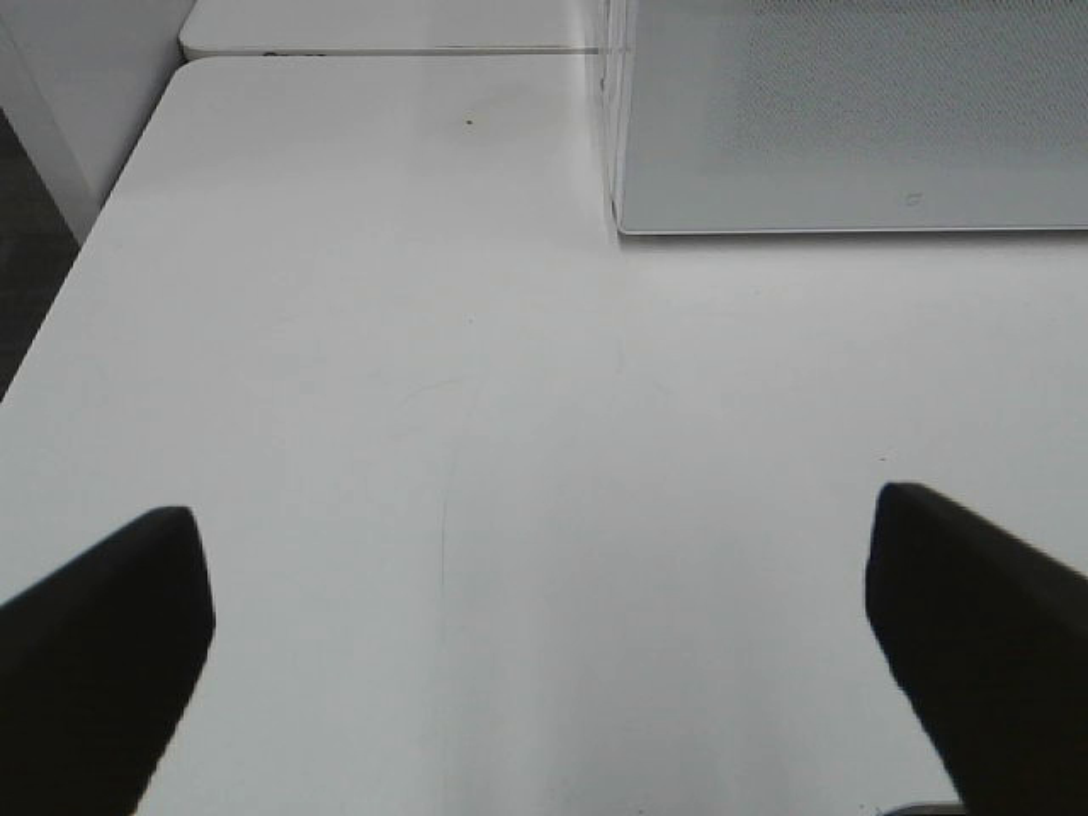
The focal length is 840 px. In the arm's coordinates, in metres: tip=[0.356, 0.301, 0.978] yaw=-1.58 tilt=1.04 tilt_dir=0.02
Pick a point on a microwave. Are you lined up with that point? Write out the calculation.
Microwave: at (850, 119)
Spot straight below the gripper: below the picture
Offset right in the picture ≈ 0.167 m
Offset up in the picture ≈ 0.353 m
Picture right, in the arm's axes = (cos(yaw), sin(yaw)) = (cos(-1.58), sin(-1.58)) = (-0.009, -1.000)
Picture up, in the arm's axes = (-sin(yaw), cos(yaw)) = (1.000, -0.009)
Move = offset right × picture right + offset up × picture up = 0.167 × (-0.009, -1.000) + 0.353 × (1.000, -0.009) = (0.351, -0.170) m
Goal = tip + move = (0.356, 0.301) + (0.351, -0.170) = (0.707, 0.131) m
Distance to move = √(0.351² + (-0.170)²) = 0.390 m
Lined up (within 0.02 m)? 0.390 ≥ 0.02, so no
